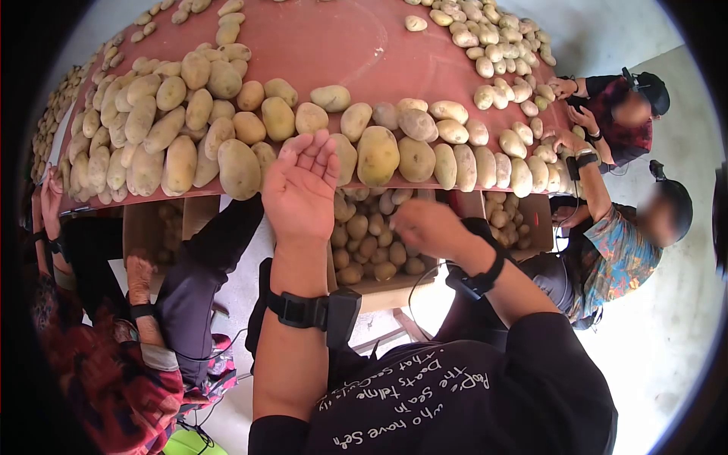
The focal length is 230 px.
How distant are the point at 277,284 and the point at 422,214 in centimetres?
22.4

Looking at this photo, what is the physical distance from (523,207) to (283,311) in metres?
1.006

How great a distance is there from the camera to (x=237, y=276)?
2.270 feet

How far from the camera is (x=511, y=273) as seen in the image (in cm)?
31.5

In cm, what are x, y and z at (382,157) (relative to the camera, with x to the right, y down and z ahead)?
(1.0, -10.1, 35.2)

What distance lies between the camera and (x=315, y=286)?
0.244 meters

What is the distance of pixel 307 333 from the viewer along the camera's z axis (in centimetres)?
23.4

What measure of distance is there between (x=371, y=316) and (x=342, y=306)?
0.628 m

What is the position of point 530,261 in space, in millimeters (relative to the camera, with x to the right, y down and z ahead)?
(496, 126, 622)

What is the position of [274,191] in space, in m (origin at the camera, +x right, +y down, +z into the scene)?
(-0.099, -0.030, 0.211)

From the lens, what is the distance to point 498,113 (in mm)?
500

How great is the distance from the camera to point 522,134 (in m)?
0.477

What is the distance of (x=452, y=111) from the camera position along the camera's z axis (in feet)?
1.369

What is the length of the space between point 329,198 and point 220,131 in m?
0.196

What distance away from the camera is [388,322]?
801 mm

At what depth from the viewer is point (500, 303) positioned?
12.73 inches

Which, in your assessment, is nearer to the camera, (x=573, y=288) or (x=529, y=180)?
(x=529, y=180)

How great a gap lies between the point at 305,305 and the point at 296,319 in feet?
0.063

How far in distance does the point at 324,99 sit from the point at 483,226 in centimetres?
52.1
